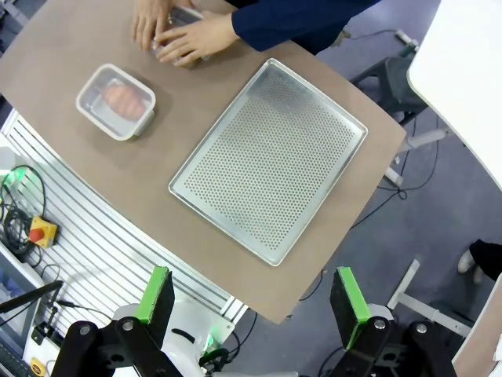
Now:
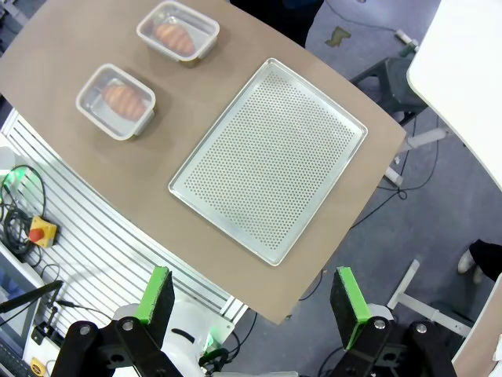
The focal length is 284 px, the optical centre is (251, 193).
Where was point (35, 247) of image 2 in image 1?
[35, 247]
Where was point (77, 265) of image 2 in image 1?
[77, 266]
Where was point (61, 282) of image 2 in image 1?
[61, 282]
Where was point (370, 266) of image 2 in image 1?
[370, 266]
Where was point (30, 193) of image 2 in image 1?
[30, 193]
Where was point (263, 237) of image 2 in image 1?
[263, 237]
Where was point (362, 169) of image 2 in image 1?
[362, 169]
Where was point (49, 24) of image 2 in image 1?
[49, 24]
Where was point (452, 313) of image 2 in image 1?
[453, 313]
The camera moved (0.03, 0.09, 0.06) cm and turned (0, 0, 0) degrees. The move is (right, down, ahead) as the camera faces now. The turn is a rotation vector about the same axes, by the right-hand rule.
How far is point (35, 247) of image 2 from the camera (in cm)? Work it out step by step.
Match in image 1: (35, 247)
Lens distortion: too large to triangulate
Estimated depth: about 71.6 cm
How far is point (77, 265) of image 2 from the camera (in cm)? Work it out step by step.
Match in image 1: (77, 266)
Lens distortion: too large to triangulate
Estimated depth: about 72.7 cm
